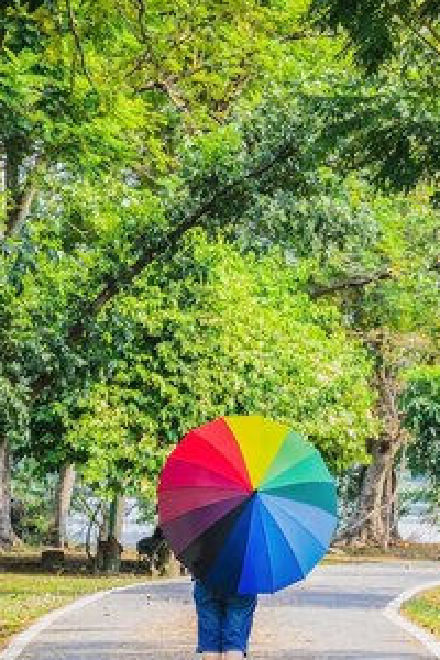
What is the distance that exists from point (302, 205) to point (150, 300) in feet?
13.2

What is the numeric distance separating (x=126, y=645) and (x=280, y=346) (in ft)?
62.1

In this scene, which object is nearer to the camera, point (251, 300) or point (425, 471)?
point (251, 300)

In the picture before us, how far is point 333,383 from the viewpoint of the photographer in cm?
3952

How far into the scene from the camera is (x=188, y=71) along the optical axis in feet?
74.3

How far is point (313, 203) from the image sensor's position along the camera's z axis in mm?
34358

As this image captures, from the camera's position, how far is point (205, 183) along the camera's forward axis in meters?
30.7

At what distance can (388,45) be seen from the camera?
13.5m

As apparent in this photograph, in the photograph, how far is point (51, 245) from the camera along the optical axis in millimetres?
28767

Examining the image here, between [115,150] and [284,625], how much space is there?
6.58 meters

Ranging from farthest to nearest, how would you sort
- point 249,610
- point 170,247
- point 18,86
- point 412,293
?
point 412,293
point 170,247
point 18,86
point 249,610

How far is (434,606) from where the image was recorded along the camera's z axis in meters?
28.4

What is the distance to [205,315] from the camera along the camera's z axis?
37.5 m

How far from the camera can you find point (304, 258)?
39.7m

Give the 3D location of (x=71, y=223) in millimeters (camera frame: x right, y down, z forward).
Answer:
(-2294, -1648, 32740)

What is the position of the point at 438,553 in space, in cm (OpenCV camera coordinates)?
(585, 597, 5656)

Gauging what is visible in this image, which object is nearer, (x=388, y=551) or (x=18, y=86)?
(x=18, y=86)

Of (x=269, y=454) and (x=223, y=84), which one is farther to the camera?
(x=223, y=84)

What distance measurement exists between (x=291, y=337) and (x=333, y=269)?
22.1ft

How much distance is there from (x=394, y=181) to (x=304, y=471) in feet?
7.13

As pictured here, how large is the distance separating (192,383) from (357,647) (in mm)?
16995

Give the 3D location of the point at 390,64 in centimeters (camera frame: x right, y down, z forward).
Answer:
(123, -192, 1534)

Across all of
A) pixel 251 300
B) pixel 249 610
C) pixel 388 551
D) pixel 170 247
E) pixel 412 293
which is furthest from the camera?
pixel 388 551
